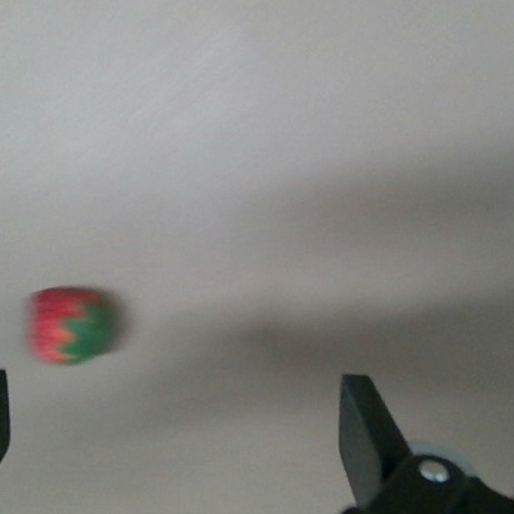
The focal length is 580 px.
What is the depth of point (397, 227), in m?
0.230
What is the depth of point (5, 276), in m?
0.265
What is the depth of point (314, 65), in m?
0.231
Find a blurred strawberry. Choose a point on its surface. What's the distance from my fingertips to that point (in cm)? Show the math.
Where the fingertips would meet: pixel (179, 385), depth ≈ 16.4 cm
Blurred strawberry: pixel (70, 325), depth ≈ 25.8 cm
Forward = object depth − fingertip depth = 25.8 − 16.4 = 9.4 cm
Right of the fingertips ≈ -5.5 cm
Down from the fingertips ≈ 0.7 cm
Straight-line distance = √(forward² + right² + down²) = √(9.4² + (-5.5)² + 0.7²) = 10.9 cm
